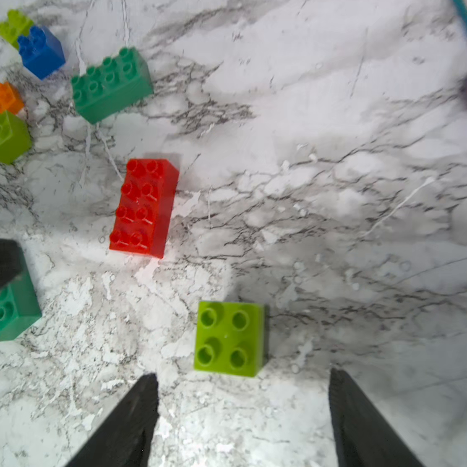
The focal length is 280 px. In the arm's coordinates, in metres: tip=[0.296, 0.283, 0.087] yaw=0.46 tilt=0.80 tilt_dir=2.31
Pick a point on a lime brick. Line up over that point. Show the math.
Lime brick: at (229, 337)
Where the gripper would land: (278, 364)
Offset right in the image ≈ -0.017 m
Offset up in the image ≈ 0.016 m
Image right, in the arm's axes = (cos(yaw), sin(yaw)) = (cos(0.46), sin(0.46)) = (0.896, 0.444)
Image up, in the arm's axes = (-sin(yaw), cos(yaw)) = (-0.444, 0.896)
Move = offset right × image right + offset up × image up = -0.017 × (0.896, 0.444) + 0.016 × (-0.444, 0.896) = (-0.022, 0.007) m
Target = tip + move = (0.296, 0.283) + (-0.022, 0.007) = (0.274, 0.290) m
Length of the move = √((-0.022)² + 0.007²) = 0.023 m
Lined up to begin with (within 0.02 m)? 0.023 ≥ 0.02, so no
